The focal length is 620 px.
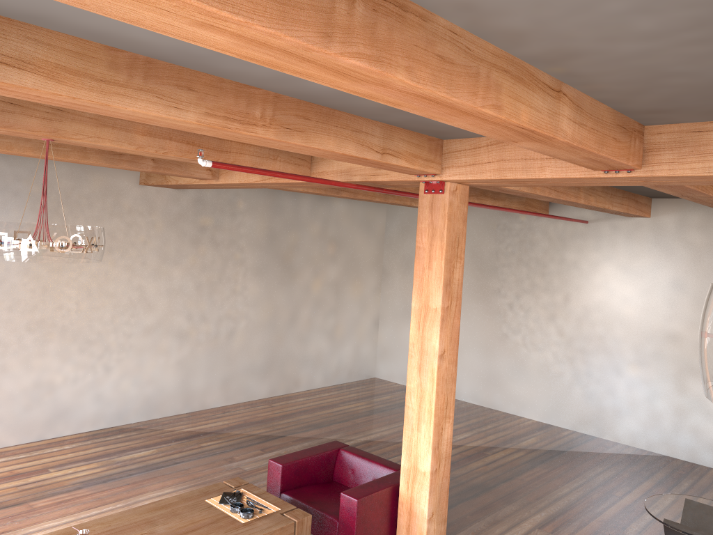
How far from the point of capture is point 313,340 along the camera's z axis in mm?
10319

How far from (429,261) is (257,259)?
4924mm

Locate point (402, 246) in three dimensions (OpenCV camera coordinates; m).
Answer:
(0.83, 0.13, 11.25)

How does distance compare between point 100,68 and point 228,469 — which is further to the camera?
point 228,469

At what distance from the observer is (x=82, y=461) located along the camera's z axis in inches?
261

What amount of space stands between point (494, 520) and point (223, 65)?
4952 millimetres

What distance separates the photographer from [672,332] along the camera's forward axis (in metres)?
8.13

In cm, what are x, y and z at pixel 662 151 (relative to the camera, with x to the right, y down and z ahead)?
(182, -52, 366)

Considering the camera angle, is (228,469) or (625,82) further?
(228,469)

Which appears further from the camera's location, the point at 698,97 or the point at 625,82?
the point at 698,97

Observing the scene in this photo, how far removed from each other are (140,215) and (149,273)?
0.77 metres

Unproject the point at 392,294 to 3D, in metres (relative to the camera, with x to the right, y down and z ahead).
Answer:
(0.66, 1.02, 11.36)

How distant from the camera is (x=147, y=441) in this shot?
737cm

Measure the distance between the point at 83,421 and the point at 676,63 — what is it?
7438 mm

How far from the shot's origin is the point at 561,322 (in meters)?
9.15

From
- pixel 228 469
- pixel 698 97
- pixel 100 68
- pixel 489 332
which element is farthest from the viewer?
pixel 489 332

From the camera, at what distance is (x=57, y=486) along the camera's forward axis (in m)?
5.97

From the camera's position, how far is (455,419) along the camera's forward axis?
9.17 m

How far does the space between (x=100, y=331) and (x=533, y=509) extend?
5370mm

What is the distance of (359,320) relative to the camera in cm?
1114

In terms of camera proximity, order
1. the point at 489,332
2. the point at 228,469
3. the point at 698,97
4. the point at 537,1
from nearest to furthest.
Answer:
the point at 537,1, the point at 698,97, the point at 228,469, the point at 489,332

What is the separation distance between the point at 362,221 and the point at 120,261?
4545 mm

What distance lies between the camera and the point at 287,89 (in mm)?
3404
